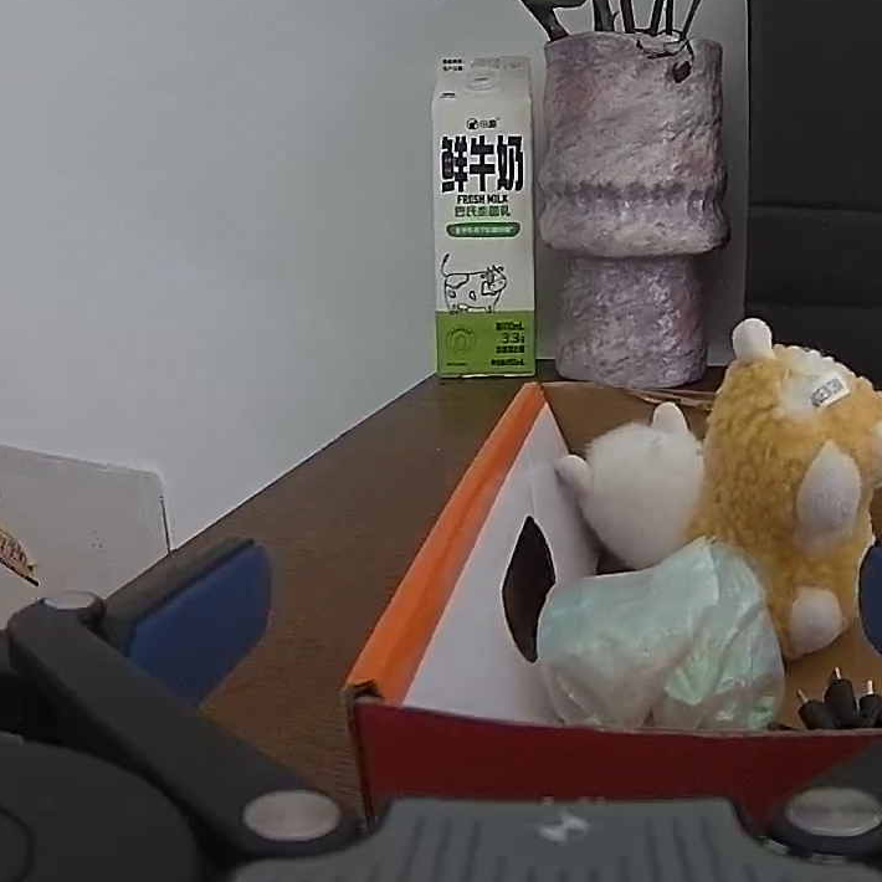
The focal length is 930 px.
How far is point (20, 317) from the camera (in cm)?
90.3
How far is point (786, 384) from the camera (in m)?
0.260
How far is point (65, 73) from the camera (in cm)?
84.1
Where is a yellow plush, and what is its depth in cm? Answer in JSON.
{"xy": [798, 435], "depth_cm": 24.8}
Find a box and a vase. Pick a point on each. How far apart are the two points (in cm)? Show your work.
Box: pixel (481, 109), depth ~ 65.1 cm
Vase: pixel (632, 170), depth ~ 60.6 cm
Difference in the image plane ~ 11.6 cm
Depth difference = 65.1 - 60.6 = 4.5 cm
Straight-line distance = sqrt(difference in the image plane**2 + depth difference**2) = sqrt(11.6**2 + 4.5**2) = 12.4 cm
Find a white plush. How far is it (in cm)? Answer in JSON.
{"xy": [639, 480], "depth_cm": 32.2}
